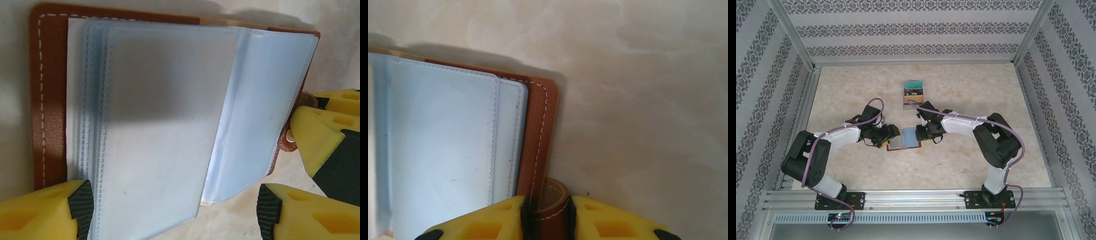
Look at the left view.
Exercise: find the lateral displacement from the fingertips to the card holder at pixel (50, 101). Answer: Around 3.7 cm left.
